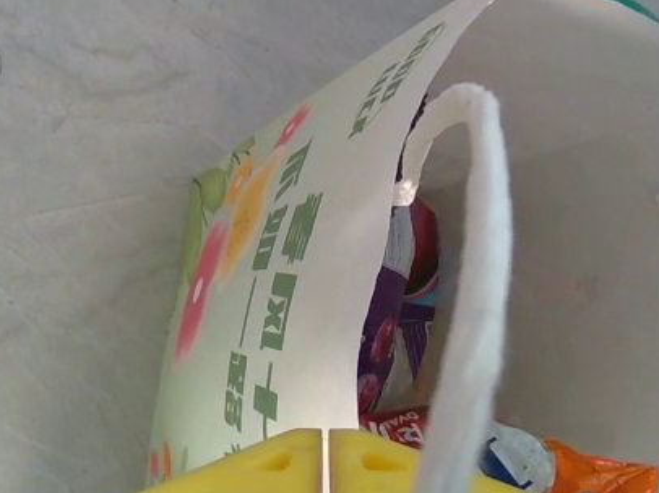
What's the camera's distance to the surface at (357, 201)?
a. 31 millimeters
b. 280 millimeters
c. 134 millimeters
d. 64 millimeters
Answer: c.
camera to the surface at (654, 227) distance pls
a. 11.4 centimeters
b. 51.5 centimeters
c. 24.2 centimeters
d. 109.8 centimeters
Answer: c.
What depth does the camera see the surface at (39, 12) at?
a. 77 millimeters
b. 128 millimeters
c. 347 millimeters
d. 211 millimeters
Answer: c.
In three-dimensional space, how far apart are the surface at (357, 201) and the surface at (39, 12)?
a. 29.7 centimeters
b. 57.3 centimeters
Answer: a.
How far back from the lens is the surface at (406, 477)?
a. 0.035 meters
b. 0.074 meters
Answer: b.
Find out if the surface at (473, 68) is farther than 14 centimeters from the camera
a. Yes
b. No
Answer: a.
